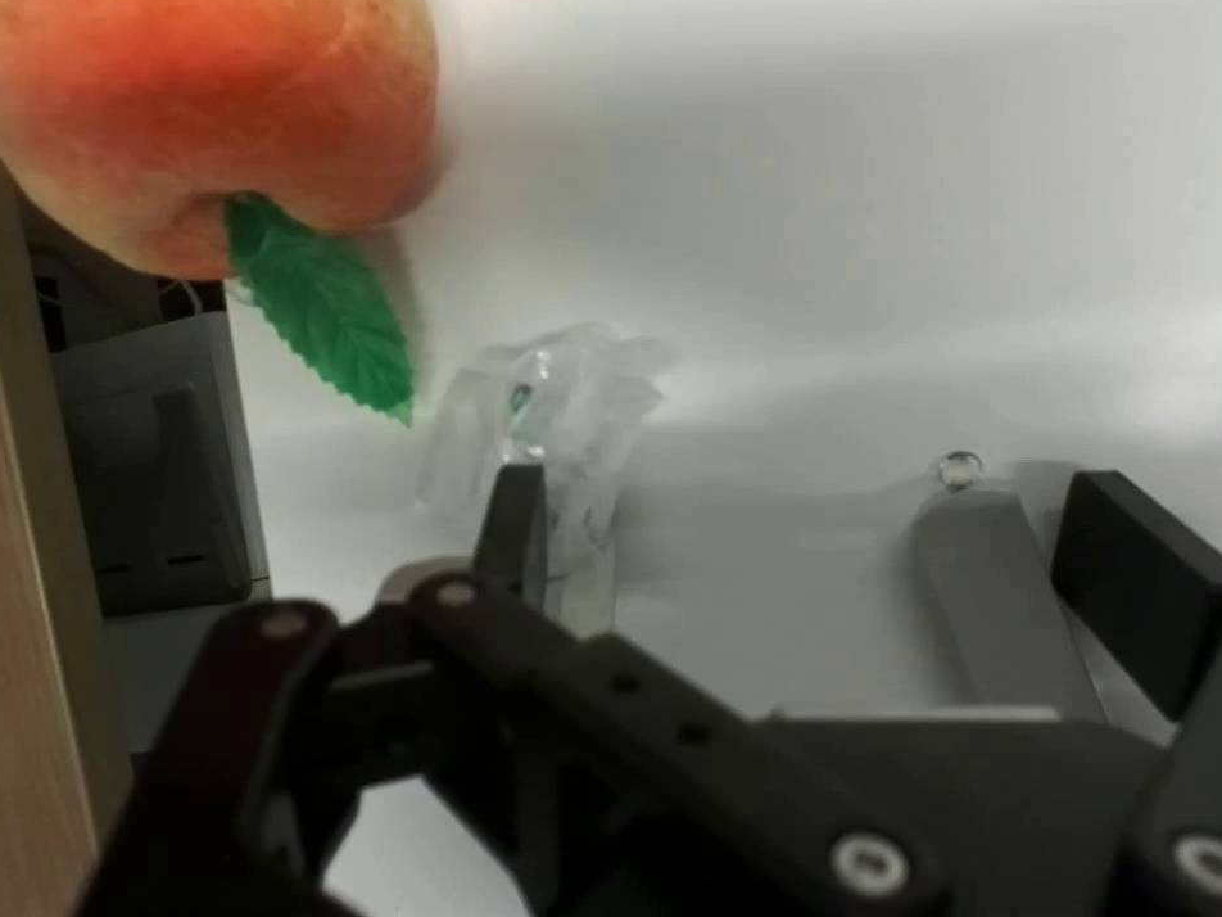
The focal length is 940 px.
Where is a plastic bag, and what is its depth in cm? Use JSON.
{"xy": [548, 405], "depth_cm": 18.4}
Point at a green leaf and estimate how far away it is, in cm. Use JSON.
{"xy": [315, 285], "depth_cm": 17.0}
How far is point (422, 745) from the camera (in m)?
0.12
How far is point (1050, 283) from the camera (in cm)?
15.3
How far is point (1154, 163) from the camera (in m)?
0.15
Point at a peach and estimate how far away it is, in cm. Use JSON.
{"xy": [166, 99], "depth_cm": 13.1}
